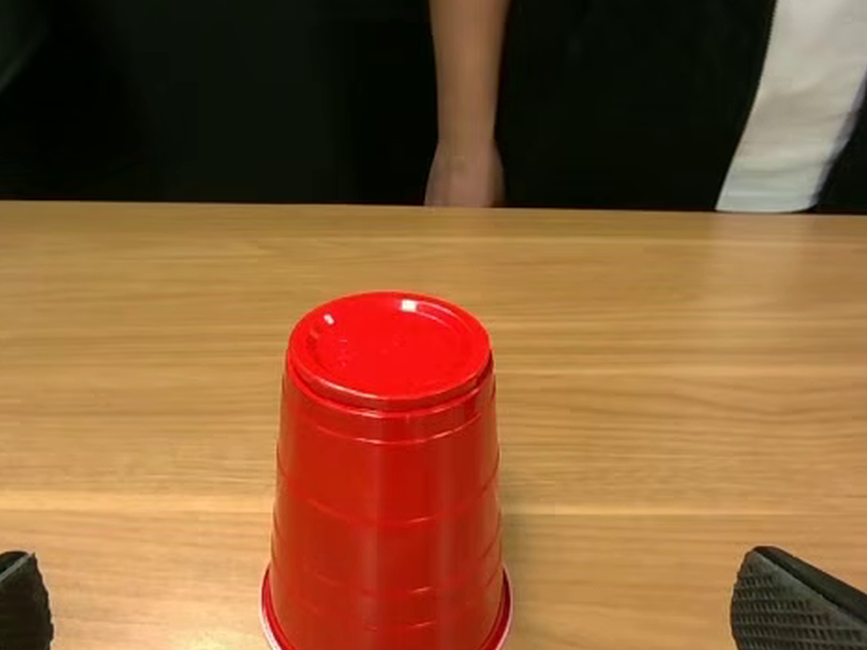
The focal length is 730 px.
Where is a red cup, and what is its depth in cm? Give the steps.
Pixel: (387, 585)
Edges: (275, 498), (496, 498)
Apparent span = 496 − 275 = 221 px
Actual span ≈ 7.0 cm
Depth = focal length × actual span ÷ apparent span = 730 × 7.0 ÷ 221 = 23.1 cm
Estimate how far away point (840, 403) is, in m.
0.384
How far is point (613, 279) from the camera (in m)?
0.505
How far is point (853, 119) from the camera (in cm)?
60.8
